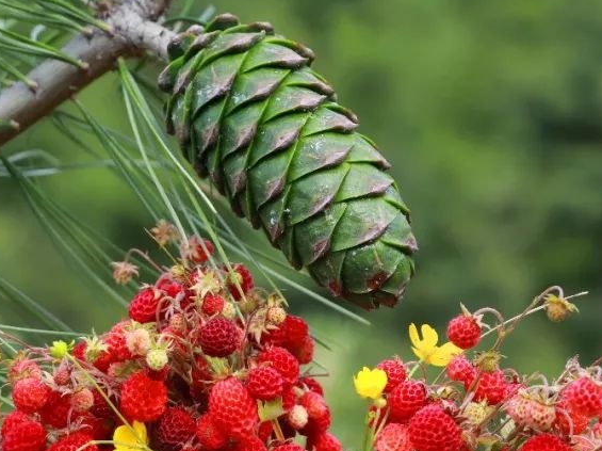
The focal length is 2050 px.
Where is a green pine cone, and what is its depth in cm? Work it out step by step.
Location: (290, 157)
Endpoints: (186, 33), (401, 295)
Size in pixels = √((401 − 186)² + (295 − 33)²) = 339 px
Real size ≈ 10.3 cm
Distance from the camera = focal length × real size ÷ size in pixels = 2050 × 10.3 ÷ 339 = 62.3 cm
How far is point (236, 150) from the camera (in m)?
0.63
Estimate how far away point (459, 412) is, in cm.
57.0
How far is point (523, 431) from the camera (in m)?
0.57
